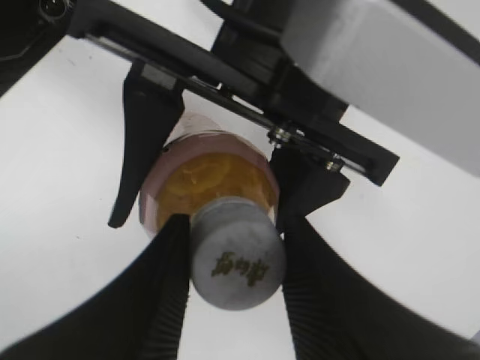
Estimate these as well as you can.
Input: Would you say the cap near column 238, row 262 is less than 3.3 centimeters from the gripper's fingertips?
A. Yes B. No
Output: A. Yes
